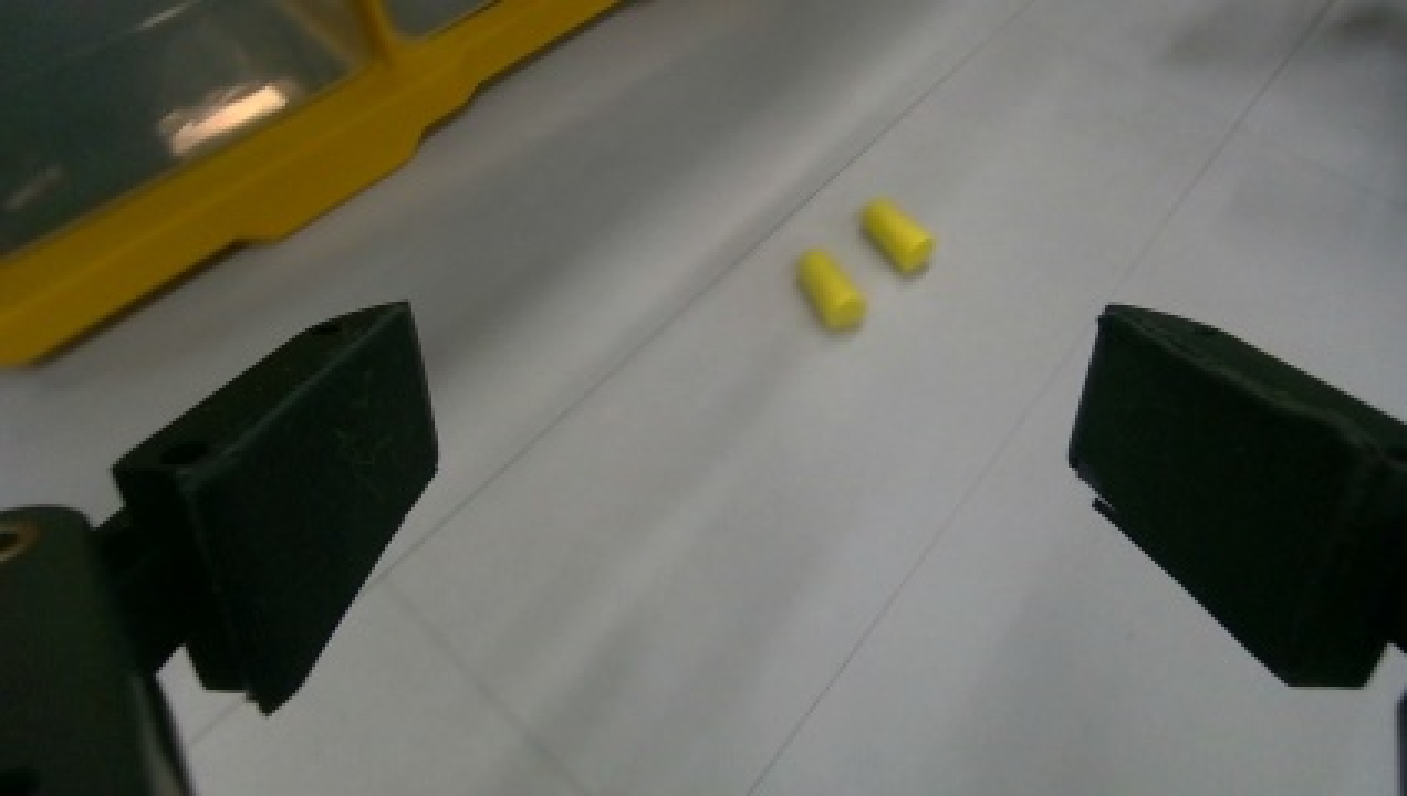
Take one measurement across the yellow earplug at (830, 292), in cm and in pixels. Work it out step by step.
Physical span ≈ 2.5 cm
Edges: (803, 259), (855, 323)
Apparent span = √((855 − 803)² + (323 − 259)²) = 82 px
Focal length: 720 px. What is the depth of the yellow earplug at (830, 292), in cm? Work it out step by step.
Distance from the camera = focal length × physical span / apparent span = 720 × 2.5 / 82 = 22.0 cm
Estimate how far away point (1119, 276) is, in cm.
22.4
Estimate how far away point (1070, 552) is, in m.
0.178
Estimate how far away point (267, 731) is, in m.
0.149
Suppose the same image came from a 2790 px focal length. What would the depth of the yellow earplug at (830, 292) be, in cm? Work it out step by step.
Distance from the camera = focal length × physical span / apparent span = 2790 × 2.5 / 82 = 85.1 cm
